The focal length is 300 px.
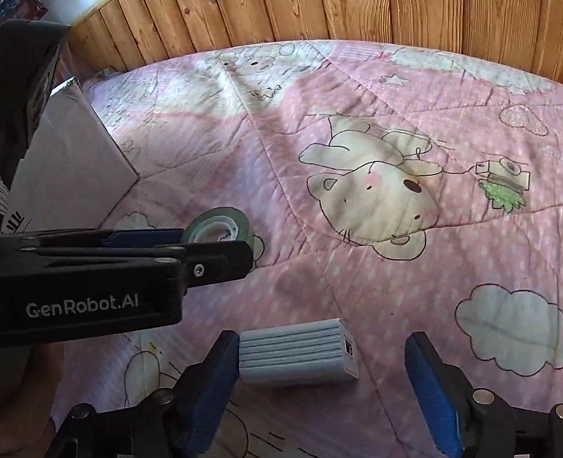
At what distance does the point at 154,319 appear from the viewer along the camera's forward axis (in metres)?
0.082

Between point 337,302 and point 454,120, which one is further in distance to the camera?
point 454,120

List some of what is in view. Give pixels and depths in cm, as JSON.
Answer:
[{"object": "white ribbed charger block", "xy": [298, 352], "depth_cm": 10.5}, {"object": "box", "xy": [78, 160], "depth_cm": 20.5}, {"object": "tape roll", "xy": [221, 229], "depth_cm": 17.7}]

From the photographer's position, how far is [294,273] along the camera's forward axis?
157mm

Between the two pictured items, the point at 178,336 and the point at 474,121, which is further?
the point at 474,121

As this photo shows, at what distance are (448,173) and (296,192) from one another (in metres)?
0.098

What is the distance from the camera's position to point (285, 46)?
376mm

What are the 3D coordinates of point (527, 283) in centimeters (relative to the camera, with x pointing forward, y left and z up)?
(11.4, -12.2, -2.5)

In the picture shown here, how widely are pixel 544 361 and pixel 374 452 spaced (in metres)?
0.089

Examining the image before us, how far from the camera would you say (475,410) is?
0.186ft

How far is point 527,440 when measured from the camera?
4.4 centimetres

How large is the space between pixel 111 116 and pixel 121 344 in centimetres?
43.6

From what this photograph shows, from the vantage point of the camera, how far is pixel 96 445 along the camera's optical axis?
0.175ft

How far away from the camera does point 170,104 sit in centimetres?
36.2

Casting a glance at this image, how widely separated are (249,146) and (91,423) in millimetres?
215

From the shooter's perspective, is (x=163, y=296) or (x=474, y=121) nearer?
(x=163, y=296)

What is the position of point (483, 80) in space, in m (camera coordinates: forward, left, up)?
(0.232, -0.196, 0.159)

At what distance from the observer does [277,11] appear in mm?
364
